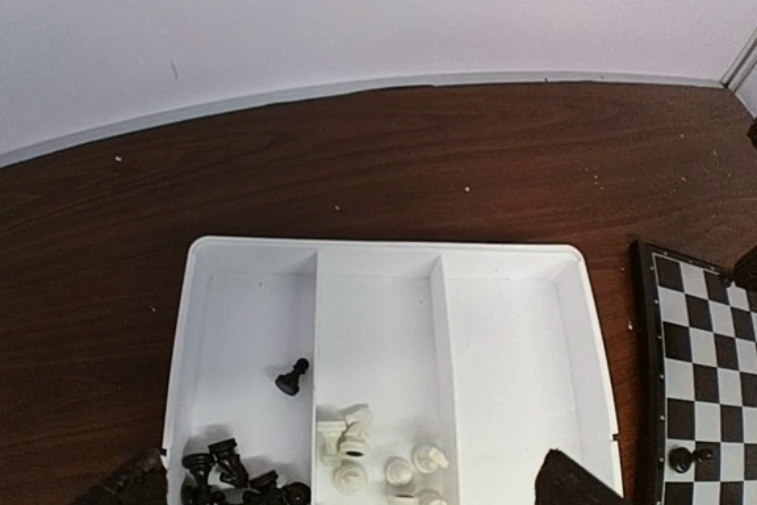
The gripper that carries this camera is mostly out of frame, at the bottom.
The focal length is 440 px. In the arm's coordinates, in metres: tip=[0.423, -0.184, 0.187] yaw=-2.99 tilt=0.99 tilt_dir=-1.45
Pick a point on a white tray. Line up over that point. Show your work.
White tray: pixel (469, 343)
Where the gripper would land: (335, 493)
Offset right in the picture ≈ 0.089 m
Offset up in the picture ≈ 0.098 m
Picture right, in the arm's axes = (cos(yaw), sin(yaw)) = (cos(-2.99), sin(-2.99)) = (-0.989, -0.151)
Picture up, in the arm's axes = (-sin(yaw), cos(yaw)) = (0.151, -0.989)
Move = offset right × picture right + offset up × picture up = 0.089 × (-0.989, -0.151) + 0.098 × (0.151, -0.989) = (-0.073, -0.110) m
Goal = tip + move = (0.423, -0.184) + (-0.073, -0.110) = (0.350, -0.294) m
Length of the move = √((-0.073)² + (-0.110)²) = 0.132 m
Lined up before moving (within 0.02 m)? 0.132 ≥ 0.02, so no
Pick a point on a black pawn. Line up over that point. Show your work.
Black pawn: pixel (288, 383)
Where the gripper would land: (335, 493)
Offset right in the picture ≈ -0.030 m
Offset up in the picture ≈ 0.066 m
Picture right, in the arm's axes = (cos(yaw), sin(yaw)) = (cos(-2.99), sin(-2.99)) = (-0.989, -0.151)
Picture up, in the arm's axes = (-sin(yaw), cos(yaw)) = (0.151, -0.989)
Move = offset right × picture right + offset up × picture up = -0.030 × (-0.989, -0.151) + 0.066 × (0.151, -0.989) = (0.040, -0.061) m
Goal = tip + move = (0.423, -0.184) + (0.040, -0.061) = (0.463, -0.245) m
Length of the move = √(0.040² + (-0.061)²) = 0.073 m
Lined up before moving (within 0.02 m)? 0.073 ≥ 0.02, so no
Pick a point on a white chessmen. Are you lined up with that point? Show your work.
White chessmen: pixel (429, 459)
Where the gripper would land: (335, 493)
Offset right in the picture ≈ 0.052 m
Offset up in the picture ≈ 0.019 m
Picture right, in the arm's axes = (cos(yaw), sin(yaw)) = (cos(-2.99), sin(-2.99)) = (-0.989, -0.151)
Picture up, in the arm's axes = (-sin(yaw), cos(yaw)) = (0.151, -0.989)
Move = offset right × picture right + offset up × picture up = 0.052 × (-0.989, -0.151) + 0.019 × (0.151, -0.989) = (-0.049, -0.027) m
Goal = tip + move = (0.423, -0.184) + (-0.049, -0.027) = (0.374, -0.211) m
Length of the move = √((-0.049)² + (-0.027)²) = 0.056 m
Lined up (within 0.02 m)? 0.056 ≥ 0.02, so no
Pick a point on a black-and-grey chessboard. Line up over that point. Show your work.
Black-and-grey chessboard: pixel (699, 321)
Where the gripper would land: (335, 493)
Offset right in the picture ≈ 0.303 m
Offset up in the picture ≈ 0.104 m
Picture right, in the arm's axes = (cos(yaw), sin(yaw)) = (cos(-2.99), sin(-2.99)) = (-0.989, -0.151)
Picture up, in the arm's axes = (-sin(yaw), cos(yaw)) = (0.151, -0.989)
Move = offset right × picture right + offset up × picture up = 0.303 × (-0.989, -0.151) + 0.104 × (0.151, -0.989) = (-0.284, -0.149) m
Goal = tip + move = (0.423, -0.184) + (-0.284, -0.149) = (0.139, -0.333) m
Length of the move = √((-0.284)² + (-0.149)²) = 0.321 m
Lined up before moving (within 0.02 m)? 0.321 ≥ 0.02, so no
